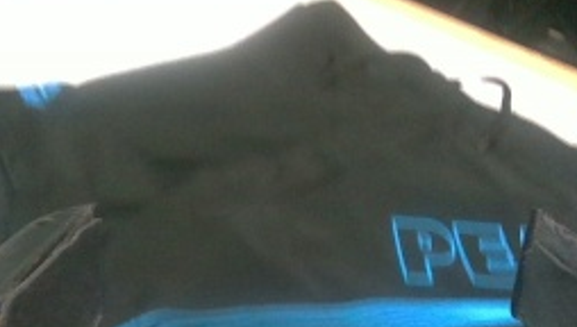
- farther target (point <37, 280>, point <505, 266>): Point <505, 266>
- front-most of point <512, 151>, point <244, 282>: Point <244, 282>
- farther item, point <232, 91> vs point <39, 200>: Point <232, 91>
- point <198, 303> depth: 0.208 metres
